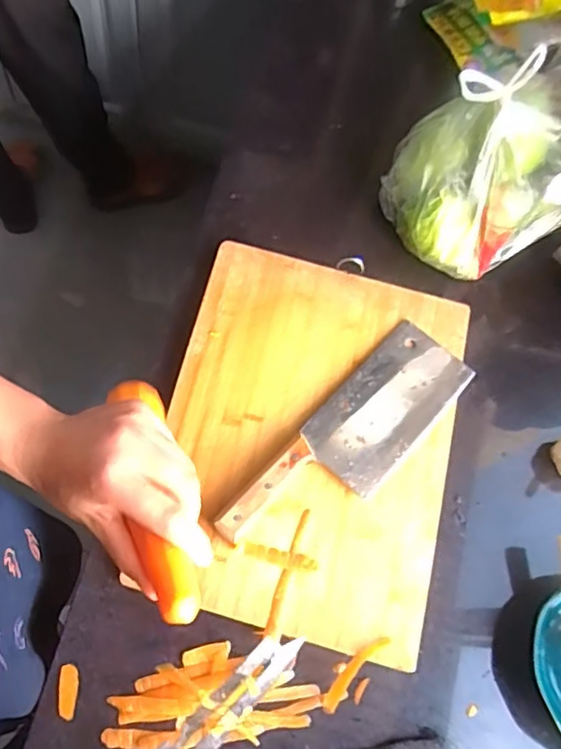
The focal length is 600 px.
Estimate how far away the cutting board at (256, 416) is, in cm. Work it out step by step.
Opposite edges: (345, 271), (284, 633)
Physical span ≈ 35.5 cm
Apparent span = √((345 − 284)² + (633 − 271)²) = 367 px
Depth = focal length × physical span / apparent span = 600 × 35.5 / 367 = 58.0 cm
